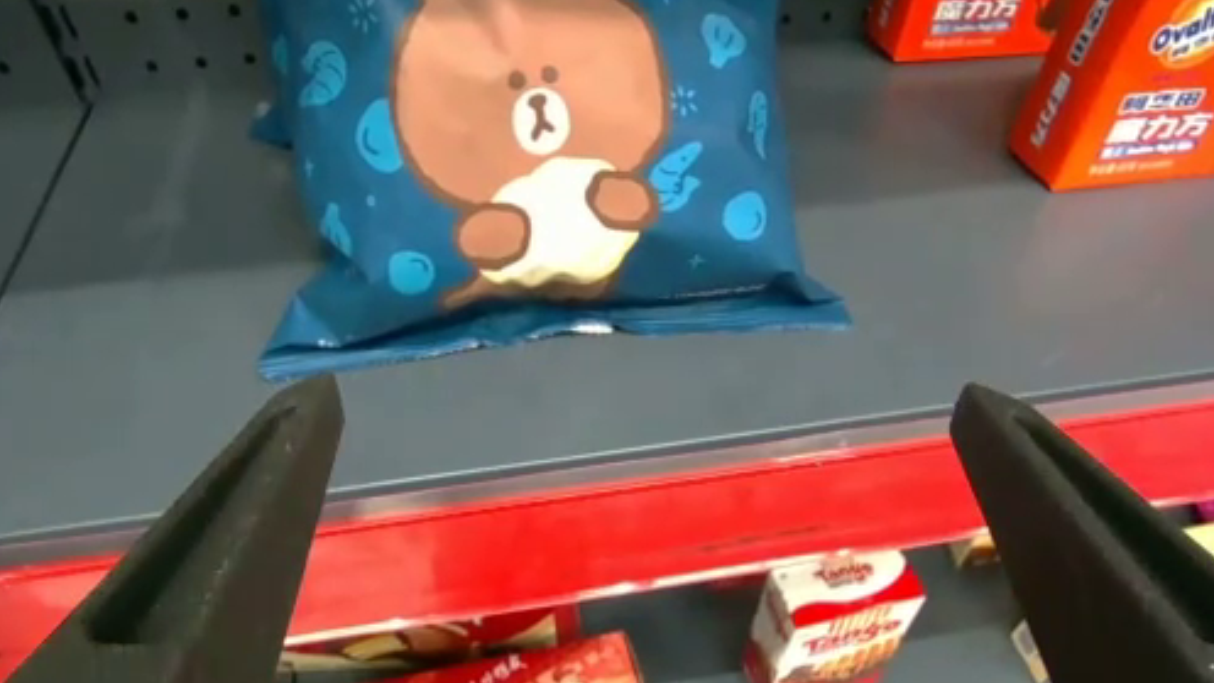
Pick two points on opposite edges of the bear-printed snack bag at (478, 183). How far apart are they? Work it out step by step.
Actual span: about 16.4 cm
Opposite edges: (299, 183), (786, 183)
Apparent span = 786 - 299 = 487 px
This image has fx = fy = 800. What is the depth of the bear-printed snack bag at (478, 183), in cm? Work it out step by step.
Depth = focal length * actual span / apparent span = 800 * 16.4 / 487 = 26.9 cm
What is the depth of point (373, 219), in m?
0.251
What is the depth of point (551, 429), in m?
0.271
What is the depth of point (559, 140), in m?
0.247
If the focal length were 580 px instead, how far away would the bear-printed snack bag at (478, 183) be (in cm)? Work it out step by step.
Depth = focal length * actual span / apparent span = 580 * 16.4 / 487 = 19.5 cm
